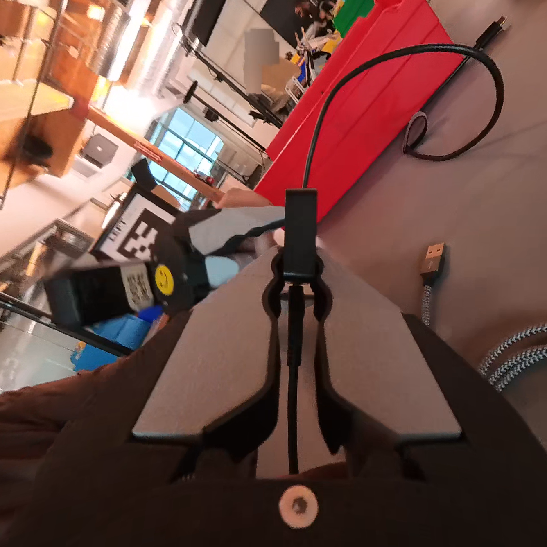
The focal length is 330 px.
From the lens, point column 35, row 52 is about 420 cm away.
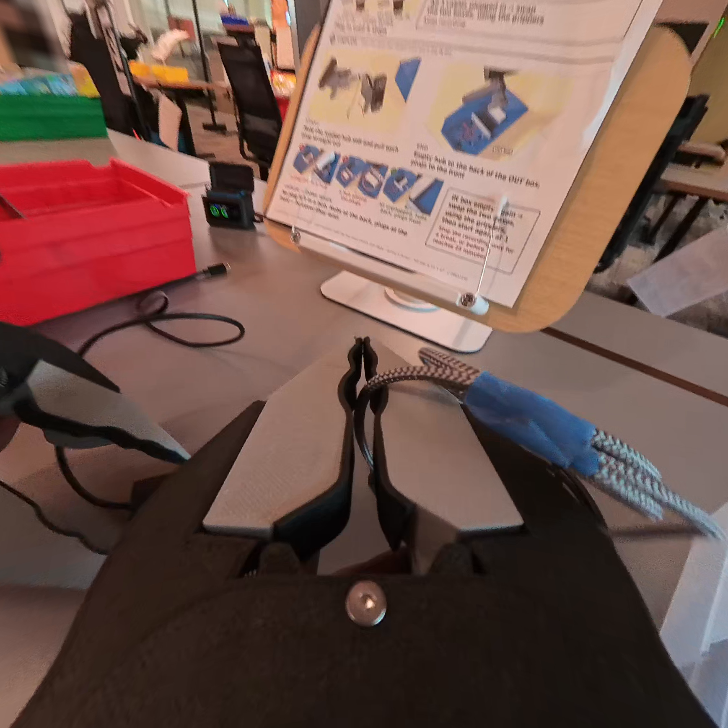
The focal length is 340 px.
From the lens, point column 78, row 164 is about 46 cm away.
